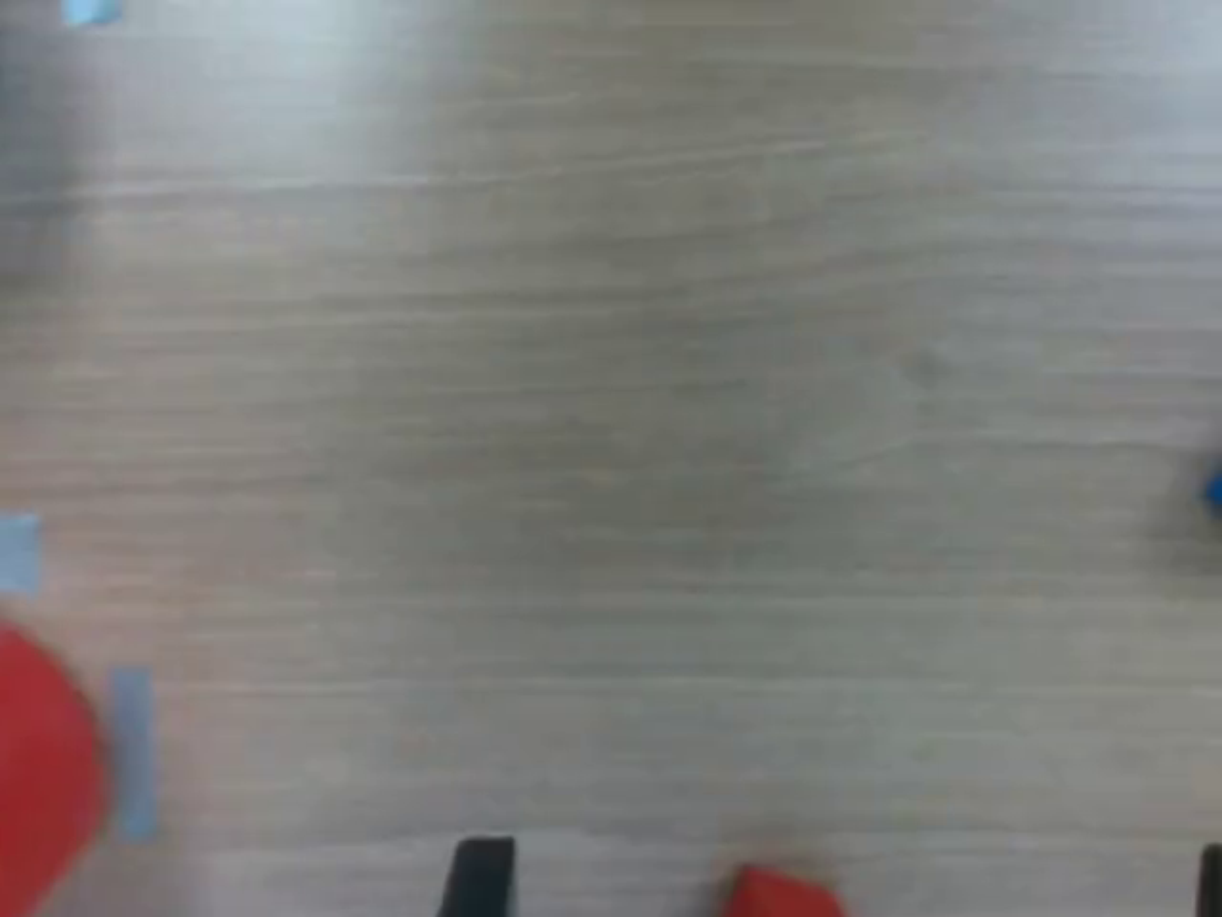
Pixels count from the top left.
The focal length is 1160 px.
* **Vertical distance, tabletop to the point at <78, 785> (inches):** 0.7
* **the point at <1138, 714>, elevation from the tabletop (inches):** 0.0
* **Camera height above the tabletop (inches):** 10.4
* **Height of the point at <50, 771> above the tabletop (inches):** 1.1
